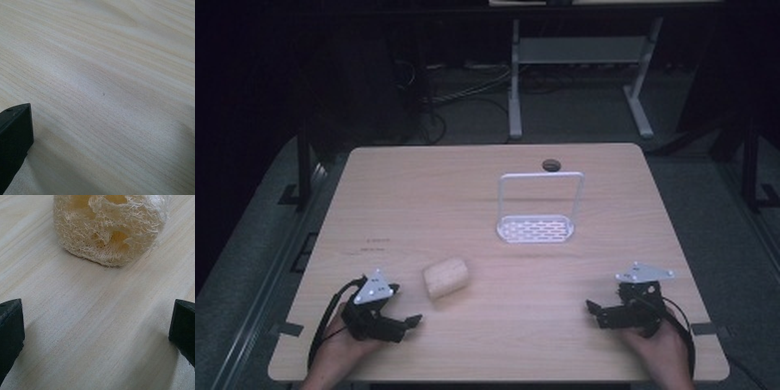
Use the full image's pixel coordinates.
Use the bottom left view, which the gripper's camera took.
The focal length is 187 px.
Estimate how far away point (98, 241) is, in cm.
11.0
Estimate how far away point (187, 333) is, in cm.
7.9
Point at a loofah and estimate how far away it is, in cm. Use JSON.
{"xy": [112, 228], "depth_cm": 9.8}
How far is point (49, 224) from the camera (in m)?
0.146
